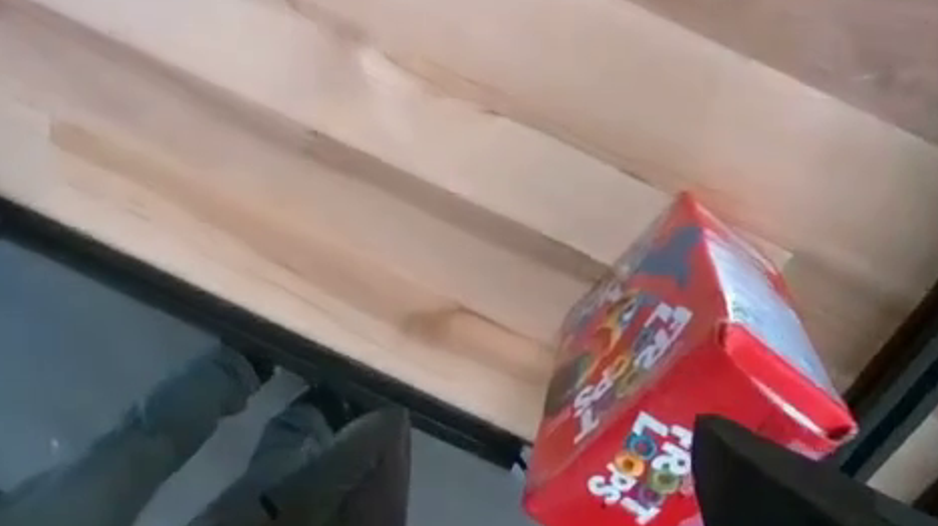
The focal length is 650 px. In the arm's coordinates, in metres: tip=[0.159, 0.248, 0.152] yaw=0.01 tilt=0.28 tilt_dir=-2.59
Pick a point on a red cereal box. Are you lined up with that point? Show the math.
Red cereal box: pixel (685, 344)
Going straight down, the gripper lands at: (622, 179)
Offset right in the image ~ 0.024 m
Offset up in the image ~ -0.007 m
Image right, in the arm's axes = (cos(yaw), sin(yaw)) = (cos(0.01), sin(0.01)) = (1.000, 0.010)
Image up, in the arm's axes = (-sin(yaw), cos(yaw)) = (-0.010, 1.000)
Move = offset right * image right + offset up * image up = 0.024 * (1.000, 0.010) + (-0.007) * (-0.010, 1.000) = (0.024, -0.007) m
New position = tip + move = (0.159, 0.248) + (0.024, -0.007) = (0.183, 0.241) m
Distance to move = sqrt(0.024**2 + (-0.007)**2) = 0.025 m
Lined up (within 0.02 m)? 0.025 >= 0.02, so no
